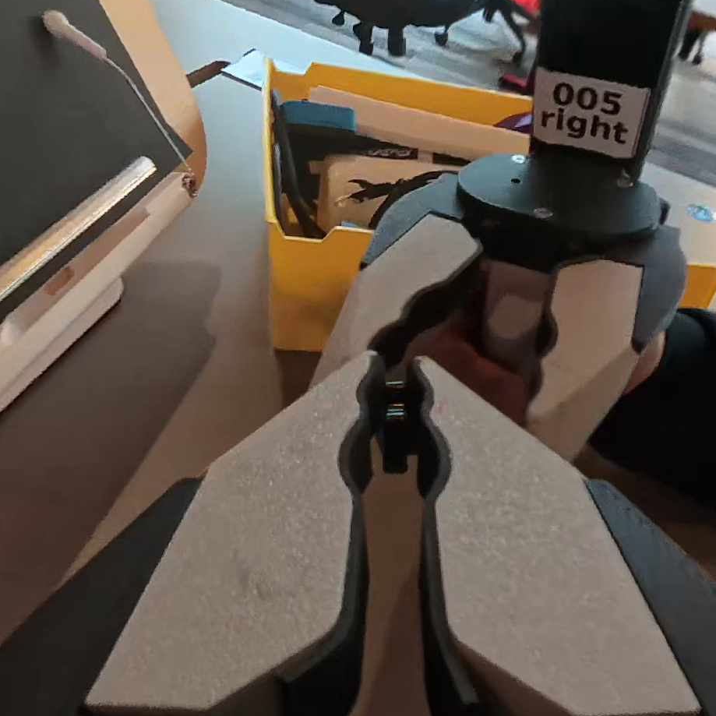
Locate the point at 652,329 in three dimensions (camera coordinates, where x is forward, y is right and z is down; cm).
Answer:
(17.3, 8.4, -0.7)

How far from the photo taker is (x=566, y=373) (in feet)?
0.525

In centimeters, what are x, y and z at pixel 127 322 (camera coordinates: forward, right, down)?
(41.1, -14.3, -1.8)

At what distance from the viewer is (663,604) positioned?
70 mm

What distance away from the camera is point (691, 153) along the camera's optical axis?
9.219ft

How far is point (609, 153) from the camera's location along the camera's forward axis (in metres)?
0.236

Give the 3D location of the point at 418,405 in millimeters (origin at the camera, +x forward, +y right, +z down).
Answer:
(122, 12, 10)

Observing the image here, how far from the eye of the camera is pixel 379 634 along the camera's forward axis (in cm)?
28.5

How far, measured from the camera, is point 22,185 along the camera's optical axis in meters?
0.289

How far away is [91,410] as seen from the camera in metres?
0.356

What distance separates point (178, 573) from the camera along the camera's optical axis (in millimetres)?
79

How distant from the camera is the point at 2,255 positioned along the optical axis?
274 millimetres
